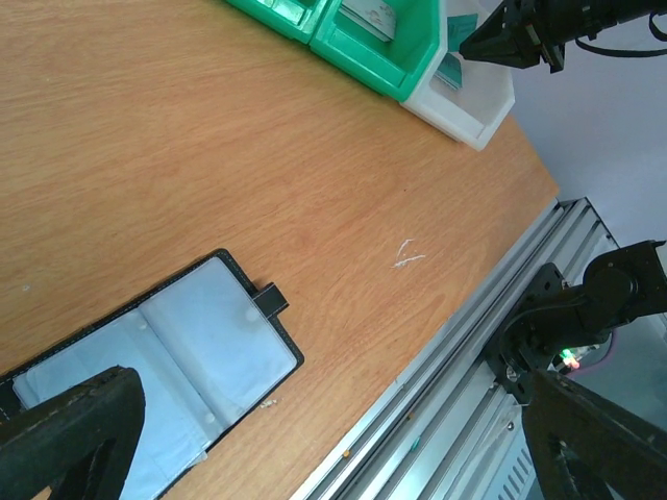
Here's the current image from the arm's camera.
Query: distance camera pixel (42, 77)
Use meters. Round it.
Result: Approximately 0.28 m.
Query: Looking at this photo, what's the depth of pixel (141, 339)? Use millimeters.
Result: 245 mm from the camera.
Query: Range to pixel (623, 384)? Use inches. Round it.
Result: 21 in or so.
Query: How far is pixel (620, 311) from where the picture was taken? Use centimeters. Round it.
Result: It's roughly 36 cm from the lens.
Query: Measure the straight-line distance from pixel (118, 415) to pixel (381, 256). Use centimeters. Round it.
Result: Somewhere around 31 cm.
